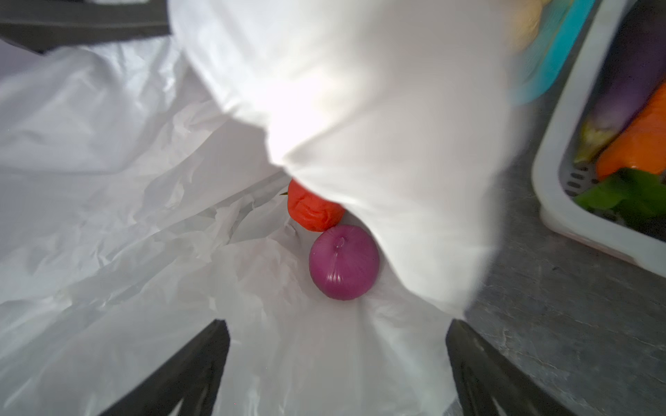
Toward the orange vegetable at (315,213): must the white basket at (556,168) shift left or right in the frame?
left

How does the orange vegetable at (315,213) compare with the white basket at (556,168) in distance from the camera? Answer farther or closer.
farther

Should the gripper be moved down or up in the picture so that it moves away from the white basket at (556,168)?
down

